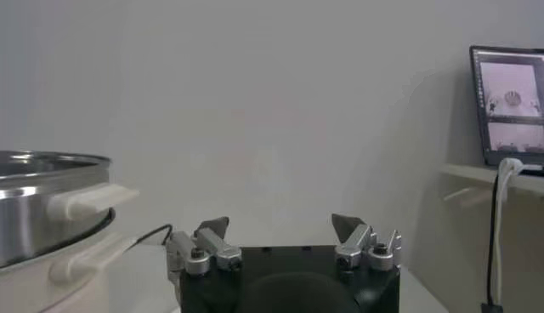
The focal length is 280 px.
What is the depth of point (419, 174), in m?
0.656
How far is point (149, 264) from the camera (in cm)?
54.6
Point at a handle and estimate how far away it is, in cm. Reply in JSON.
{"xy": [76, 204], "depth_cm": 26.3}
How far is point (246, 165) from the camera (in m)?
0.651
